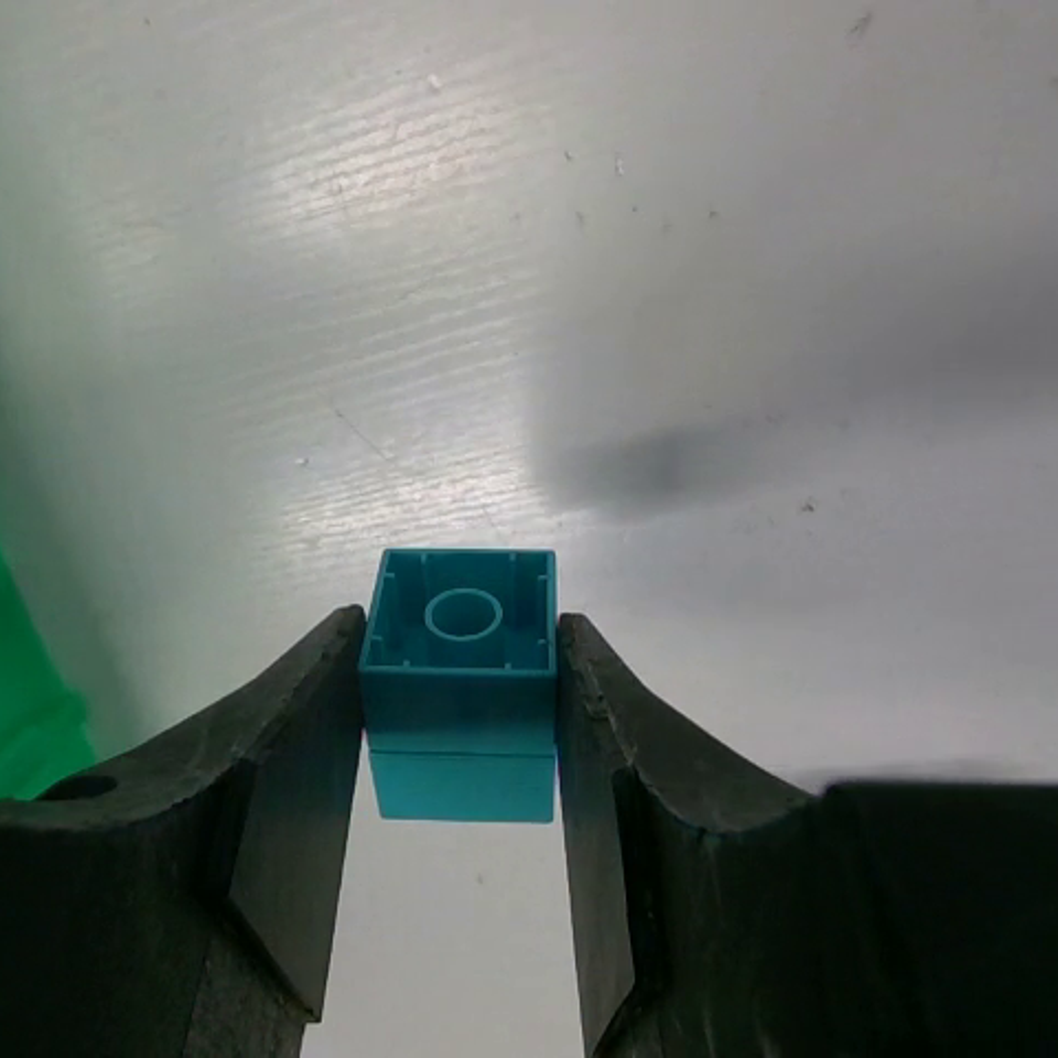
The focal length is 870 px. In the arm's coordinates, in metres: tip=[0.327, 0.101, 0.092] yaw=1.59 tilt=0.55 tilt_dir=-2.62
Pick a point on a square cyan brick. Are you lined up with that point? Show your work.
Square cyan brick: pixel (463, 627)
Where the gripper would land: (460, 632)
Error right in the image ≈ -0.001 m
Error up in the image ≈ -0.001 m
Image right, in the arm's axes = (cos(yaw), sin(yaw)) = (cos(1.59), sin(1.59)) = (-0.019, 1.000)
Image up, in the arm's axes = (-sin(yaw), cos(yaw)) = (-1.000, -0.019)
Move = error right × image right + error up × image up = -0.001 × (-0.019, 1.000) + (-0.001) × (-1.000, -0.019) = (0.001, -0.001) m
Goal = tip + move = (0.327, 0.101) + (0.001, -0.001) = (0.328, 0.100) m
Distance to move = √(0.001² + (-0.001)²) = 0.001 m
Lined up (within 0.02 m)? 0.001 < 0.02, so yes
